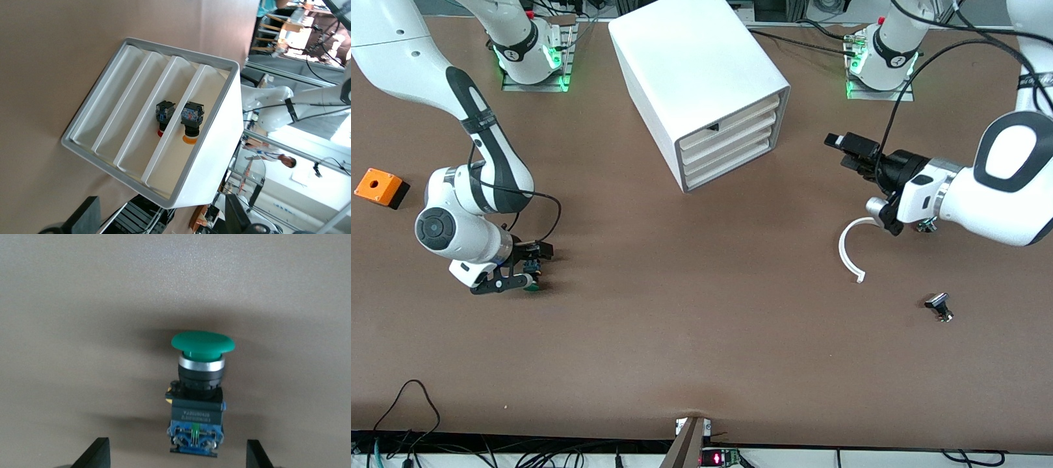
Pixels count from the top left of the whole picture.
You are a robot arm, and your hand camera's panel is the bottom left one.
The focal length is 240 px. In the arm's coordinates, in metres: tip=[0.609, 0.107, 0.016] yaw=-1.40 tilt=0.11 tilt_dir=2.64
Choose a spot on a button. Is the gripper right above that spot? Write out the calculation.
Button: pixel (198, 389)
Spot straight below the gripper: (180, 445)
Gap right in the image ≈ 0.014 m
Gap up in the image ≈ 0.044 m
Image right, in the arm's axes = (cos(yaw), sin(yaw)) = (cos(-1.40), sin(-1.40)) = (0.170, -0.985)
Image up, in the arm's axes = (-sin(yaw), cos(yaw)) = (0.985, 0.170)
Move = gap right · image right + gap up · image up = 0.014 · (0.170, -0.985) + 0.044 · (0.985, 0.170) = (0.046, -0.006) m
Goal = tip + move = (0.609, 0.107) + (0.046, -0.006) = (0.655, 0.101) m
Length of the move = √(0.046² + (-0.006)²) = 0.046 m
Lined up (within 0.02 m)? 0.046 ≥ 0.02, so no
